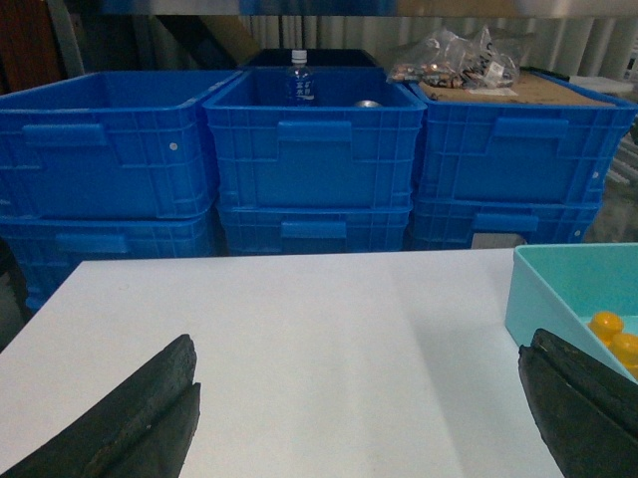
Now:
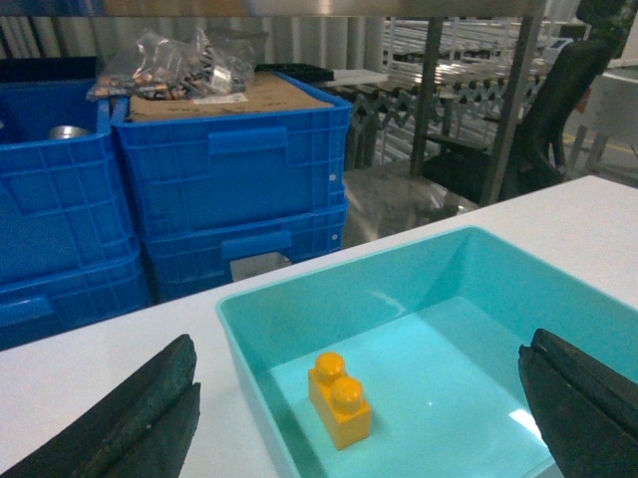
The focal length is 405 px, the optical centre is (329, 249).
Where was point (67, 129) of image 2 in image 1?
[366, 103]
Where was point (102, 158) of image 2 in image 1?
[417, 126]
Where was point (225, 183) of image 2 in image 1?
[495, 163]
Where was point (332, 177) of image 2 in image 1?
[595, 175]
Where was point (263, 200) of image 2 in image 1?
[522, 184]
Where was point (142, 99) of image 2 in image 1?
[427, 85]
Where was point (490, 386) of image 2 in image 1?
out of view
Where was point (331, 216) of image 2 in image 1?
[582, 212]
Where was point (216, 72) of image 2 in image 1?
[492, 67]
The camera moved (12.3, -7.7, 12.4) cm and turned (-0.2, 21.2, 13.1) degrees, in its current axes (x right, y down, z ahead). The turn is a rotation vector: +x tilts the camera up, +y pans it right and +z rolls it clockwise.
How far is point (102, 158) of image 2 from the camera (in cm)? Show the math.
In image 1: (417, 126)
Lens distortion: small
Without the rotation = (417, 126) rotated by (0.2, -21.2, -13.1) degrees = (236, 125)
Parallax in x = 236 - 102 = 134 px
Pixels from centre = 236 - 329 = -93 px
Depth = (focal length * move right - pixels from centre * move ahead) / parallax = (405 * 12.3 - (-93) * 12.4) / 134 = (4981.5 - (-1153.2)) / 134 = 6134.7 / 134 = 45.8 cm
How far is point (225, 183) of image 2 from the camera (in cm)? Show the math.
In image 1: (495, 163)
Lens distortion: small
Without the rotation = (495, 163) rotated by (0.2, -21.2, -13.1) degrees = (316, 151)
Parallax in x = 316 - 225 = 91 px
Pixels from centre = 316 - 329 = -13 px
Depth = (focal length * move right - pixels from centre * move ahead) / parallax = (405 * 12.3 - (-13) * 12.4) / 91 = (4981.5 - (-161.2)) / 91 = 5142.7 / 91 = 56.5 cm
